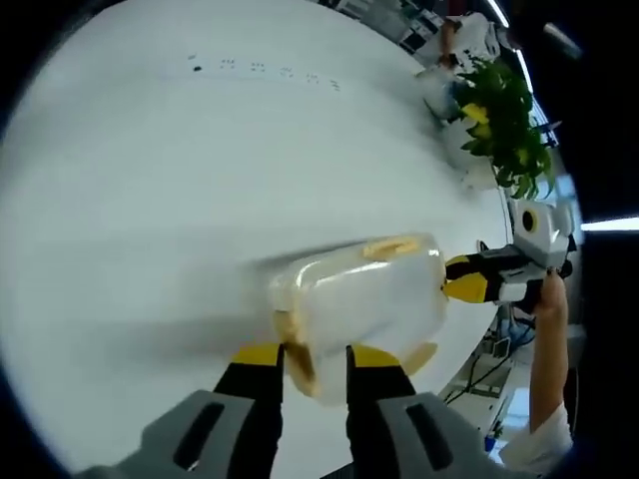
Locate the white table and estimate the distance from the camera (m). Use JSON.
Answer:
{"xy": [150, 180], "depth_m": 0.136}

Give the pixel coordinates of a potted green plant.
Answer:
(502, 120)

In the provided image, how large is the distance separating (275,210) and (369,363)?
0.153 meters

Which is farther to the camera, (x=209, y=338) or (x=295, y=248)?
(x=295, y=248)

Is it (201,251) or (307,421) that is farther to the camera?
(307,421)

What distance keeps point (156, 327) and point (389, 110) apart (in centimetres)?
47.8

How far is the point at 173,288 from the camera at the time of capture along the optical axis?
0.139m

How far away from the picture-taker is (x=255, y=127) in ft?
0.629

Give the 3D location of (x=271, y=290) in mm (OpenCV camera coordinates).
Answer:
(-40, 38, 182)

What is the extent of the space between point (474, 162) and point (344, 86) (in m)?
0.360

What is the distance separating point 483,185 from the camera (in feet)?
1.262

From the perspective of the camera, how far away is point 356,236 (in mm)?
238

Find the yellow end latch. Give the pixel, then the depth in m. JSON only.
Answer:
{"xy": [297, 361], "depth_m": 0.106}

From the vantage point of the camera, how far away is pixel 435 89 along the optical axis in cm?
41.1

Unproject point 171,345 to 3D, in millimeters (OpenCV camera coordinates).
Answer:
(-120, 81, 130)

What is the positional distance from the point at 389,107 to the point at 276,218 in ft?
1.122

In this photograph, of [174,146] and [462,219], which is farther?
[462,219]

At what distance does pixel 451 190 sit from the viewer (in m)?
0.409

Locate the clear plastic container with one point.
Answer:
(364,299)

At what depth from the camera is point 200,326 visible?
146mm

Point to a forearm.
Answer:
(547, 344)

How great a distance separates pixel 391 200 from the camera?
280 mm
